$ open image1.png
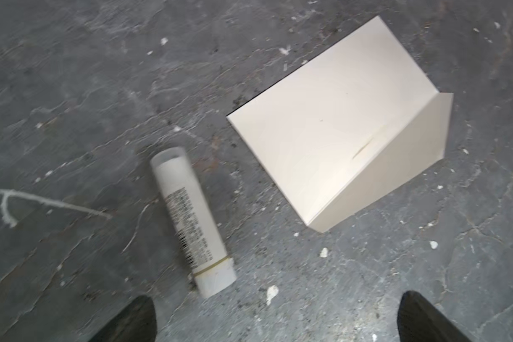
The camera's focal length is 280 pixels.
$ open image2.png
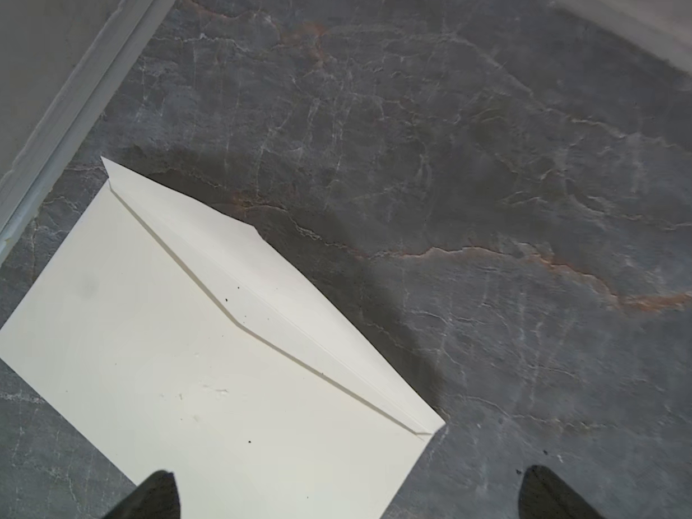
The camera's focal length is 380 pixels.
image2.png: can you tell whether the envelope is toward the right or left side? Left
